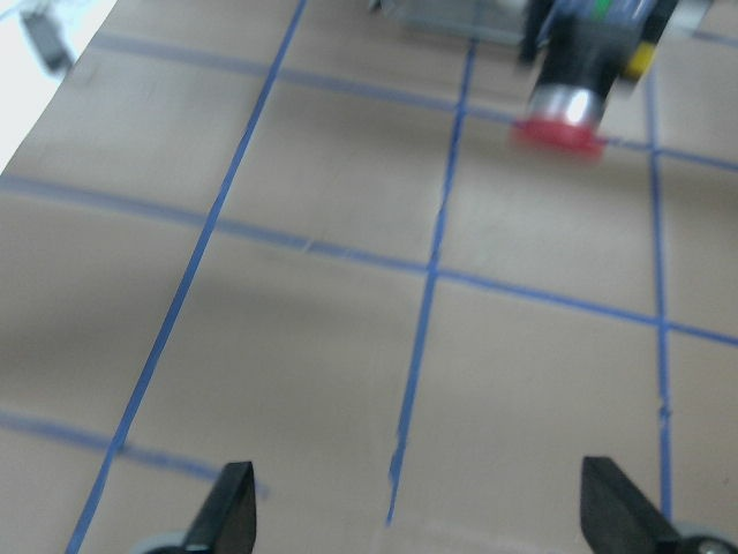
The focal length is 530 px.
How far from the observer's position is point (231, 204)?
48.5cm

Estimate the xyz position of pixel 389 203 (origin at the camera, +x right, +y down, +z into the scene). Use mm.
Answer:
(14, -68, 498)

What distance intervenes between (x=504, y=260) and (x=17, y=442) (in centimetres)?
43.4

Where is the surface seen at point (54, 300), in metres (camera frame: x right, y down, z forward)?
(-0.270, 0.021, 0.450)

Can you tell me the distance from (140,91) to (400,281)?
30.6 cm

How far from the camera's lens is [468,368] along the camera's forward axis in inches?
18.30

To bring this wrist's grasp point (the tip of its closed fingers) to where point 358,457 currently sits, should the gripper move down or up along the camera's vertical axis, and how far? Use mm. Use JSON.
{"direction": "down", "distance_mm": 91}

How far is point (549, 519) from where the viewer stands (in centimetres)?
43.9

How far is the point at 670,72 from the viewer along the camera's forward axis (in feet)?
1.854

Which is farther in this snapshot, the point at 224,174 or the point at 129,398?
the point at 224,174

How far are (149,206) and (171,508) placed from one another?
0.256 m

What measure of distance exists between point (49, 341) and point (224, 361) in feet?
0.475

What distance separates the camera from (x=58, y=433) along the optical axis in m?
0.423

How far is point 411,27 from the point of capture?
55.1 centimetres

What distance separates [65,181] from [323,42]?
0.278 metres

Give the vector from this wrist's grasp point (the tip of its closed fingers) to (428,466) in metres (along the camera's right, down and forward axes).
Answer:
(0.033, 0.099, 0.281)

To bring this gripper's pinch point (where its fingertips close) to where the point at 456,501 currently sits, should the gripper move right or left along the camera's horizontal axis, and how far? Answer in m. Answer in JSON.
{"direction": "right", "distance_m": 0.055}

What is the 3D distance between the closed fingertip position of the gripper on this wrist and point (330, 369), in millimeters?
299

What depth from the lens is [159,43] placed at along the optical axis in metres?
0.522

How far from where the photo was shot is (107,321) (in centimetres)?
44.9

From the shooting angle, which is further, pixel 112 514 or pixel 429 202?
pixel 429 202

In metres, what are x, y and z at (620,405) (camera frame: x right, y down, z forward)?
(0.217, 0.114, 0.468)

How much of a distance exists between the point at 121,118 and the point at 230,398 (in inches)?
11.04

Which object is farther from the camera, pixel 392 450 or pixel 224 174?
pixel 224 174

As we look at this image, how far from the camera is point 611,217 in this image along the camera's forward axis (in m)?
0.514
